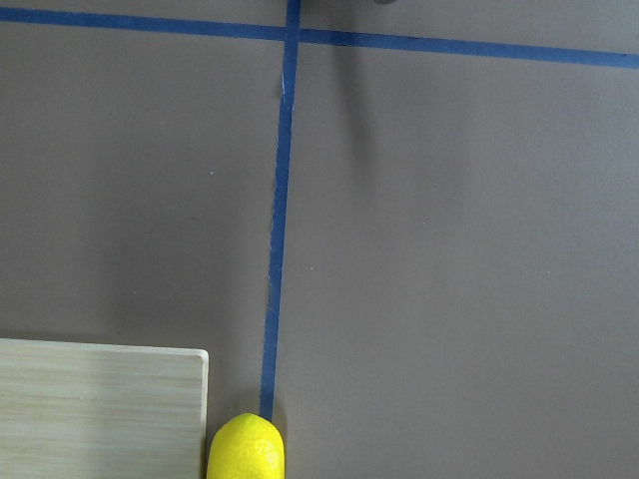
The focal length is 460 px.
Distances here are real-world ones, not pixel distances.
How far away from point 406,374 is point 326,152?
178 mm

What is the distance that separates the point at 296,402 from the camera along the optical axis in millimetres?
348

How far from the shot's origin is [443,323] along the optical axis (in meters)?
0.349

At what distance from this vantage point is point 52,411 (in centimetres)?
33.1

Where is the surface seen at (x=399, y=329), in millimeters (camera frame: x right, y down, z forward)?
(60, 69, 349)

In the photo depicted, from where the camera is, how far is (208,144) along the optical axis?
34.2 cm

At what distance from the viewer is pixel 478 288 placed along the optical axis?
1.146ft

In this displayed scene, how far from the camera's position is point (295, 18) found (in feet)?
1.117

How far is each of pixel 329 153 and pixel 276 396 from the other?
18.7cm

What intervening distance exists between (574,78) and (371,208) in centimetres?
18.2

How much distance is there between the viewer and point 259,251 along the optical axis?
34.5 centimetres

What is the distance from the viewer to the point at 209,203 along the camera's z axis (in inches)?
13.51

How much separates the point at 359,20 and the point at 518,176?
166 millimetres

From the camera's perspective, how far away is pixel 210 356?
1.134ft

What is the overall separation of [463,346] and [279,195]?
181 millimetres

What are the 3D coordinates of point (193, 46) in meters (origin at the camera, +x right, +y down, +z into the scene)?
(-0.094, -0.141, 0.339)

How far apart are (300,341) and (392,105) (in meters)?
0.190

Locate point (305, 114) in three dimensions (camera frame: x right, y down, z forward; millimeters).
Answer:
(-12, -92, 343)
